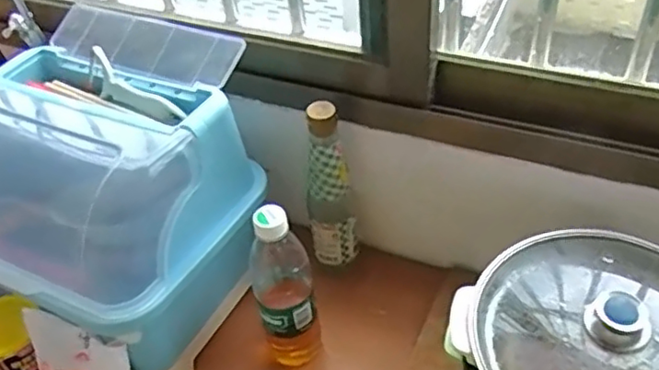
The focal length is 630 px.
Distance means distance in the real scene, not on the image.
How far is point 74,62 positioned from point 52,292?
11.41 inches

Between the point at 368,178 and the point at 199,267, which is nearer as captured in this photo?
the point at 199,267

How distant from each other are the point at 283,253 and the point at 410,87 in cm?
22.7

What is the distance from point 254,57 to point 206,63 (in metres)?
0.056

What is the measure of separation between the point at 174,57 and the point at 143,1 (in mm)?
392

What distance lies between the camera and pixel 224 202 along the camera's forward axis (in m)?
0.718

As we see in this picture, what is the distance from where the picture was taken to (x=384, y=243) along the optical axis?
0.847m

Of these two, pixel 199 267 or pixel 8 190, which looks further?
pixel 8 190

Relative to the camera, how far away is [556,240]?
2.030 feet

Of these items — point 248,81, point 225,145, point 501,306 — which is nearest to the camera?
point 501,306

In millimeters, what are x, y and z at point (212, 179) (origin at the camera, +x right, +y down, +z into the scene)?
(-129, -7, 694)

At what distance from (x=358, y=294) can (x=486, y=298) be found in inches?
10.16

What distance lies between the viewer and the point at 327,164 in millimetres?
726

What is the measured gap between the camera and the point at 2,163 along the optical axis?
0.772 meters

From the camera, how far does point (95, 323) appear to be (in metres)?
0.625

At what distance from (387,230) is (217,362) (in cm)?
27.3

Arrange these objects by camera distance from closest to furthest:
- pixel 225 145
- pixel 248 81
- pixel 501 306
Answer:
pixel 501 306
pixel 225 145
pixel 248 81

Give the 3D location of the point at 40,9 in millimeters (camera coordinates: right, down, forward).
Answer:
(-442, -269, 967)

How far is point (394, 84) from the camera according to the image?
0.692 m

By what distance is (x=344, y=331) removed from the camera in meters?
0.781

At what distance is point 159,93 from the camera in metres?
0.742

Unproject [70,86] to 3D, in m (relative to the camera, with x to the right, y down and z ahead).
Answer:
(-0.318, -0.120, 0.774)
